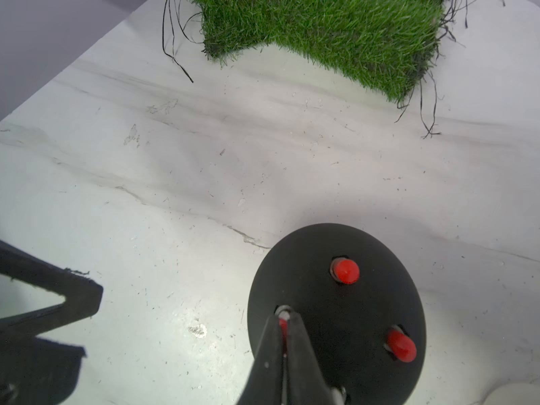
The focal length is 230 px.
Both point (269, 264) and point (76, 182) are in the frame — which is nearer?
point (269, 264)

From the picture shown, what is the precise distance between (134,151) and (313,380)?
32.1 centimetres

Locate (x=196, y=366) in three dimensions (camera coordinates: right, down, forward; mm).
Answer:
(-71, 149, 229)

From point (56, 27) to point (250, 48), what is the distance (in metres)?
0.311

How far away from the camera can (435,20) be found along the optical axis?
0.680 feet

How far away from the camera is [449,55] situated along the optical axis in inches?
10.29

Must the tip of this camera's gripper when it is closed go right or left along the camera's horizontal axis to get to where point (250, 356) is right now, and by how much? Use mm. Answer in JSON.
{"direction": "left", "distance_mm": 23}

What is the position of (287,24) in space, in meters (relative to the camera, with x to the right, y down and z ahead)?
(0.021, -0.191, 0.257)

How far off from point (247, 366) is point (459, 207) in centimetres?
25.7

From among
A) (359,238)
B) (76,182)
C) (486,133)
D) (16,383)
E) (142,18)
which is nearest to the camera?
(16,383)

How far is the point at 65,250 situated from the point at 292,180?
279mm

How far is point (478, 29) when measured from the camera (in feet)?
0.862

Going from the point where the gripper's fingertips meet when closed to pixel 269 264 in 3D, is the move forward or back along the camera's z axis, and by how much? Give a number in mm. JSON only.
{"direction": "forward", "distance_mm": 53}

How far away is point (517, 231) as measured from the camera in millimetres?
209

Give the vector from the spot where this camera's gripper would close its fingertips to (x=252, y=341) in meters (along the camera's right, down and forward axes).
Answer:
(-0.016, 0.031, 0.046)

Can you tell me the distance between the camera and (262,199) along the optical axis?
0.258 meters

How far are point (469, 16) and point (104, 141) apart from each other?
495 mm

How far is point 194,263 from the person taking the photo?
0.254m

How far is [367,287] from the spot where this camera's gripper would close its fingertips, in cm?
5.1

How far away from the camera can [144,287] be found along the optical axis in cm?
25.7

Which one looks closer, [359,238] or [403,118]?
[359,238]

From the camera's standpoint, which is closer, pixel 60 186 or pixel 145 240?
pixel 145 240

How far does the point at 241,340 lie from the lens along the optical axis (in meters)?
0.228

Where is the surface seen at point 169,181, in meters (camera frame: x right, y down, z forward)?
(-0.121, -0.025, 0.283)

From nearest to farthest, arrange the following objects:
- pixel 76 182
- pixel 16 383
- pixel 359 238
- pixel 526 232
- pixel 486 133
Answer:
1. pixel 16 383
2. pixel 359 238
3. pixel 526 232
4. pixel 486 133
5. pixel 76 182

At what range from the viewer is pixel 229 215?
260 millimetres

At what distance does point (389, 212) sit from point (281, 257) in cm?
14.9
